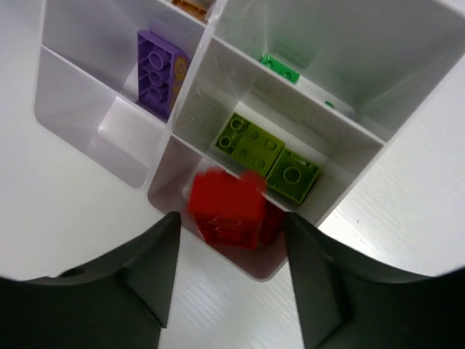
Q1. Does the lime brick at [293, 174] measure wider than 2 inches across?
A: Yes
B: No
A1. B: No

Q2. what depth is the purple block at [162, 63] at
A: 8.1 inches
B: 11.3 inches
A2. A: 8.1 inches

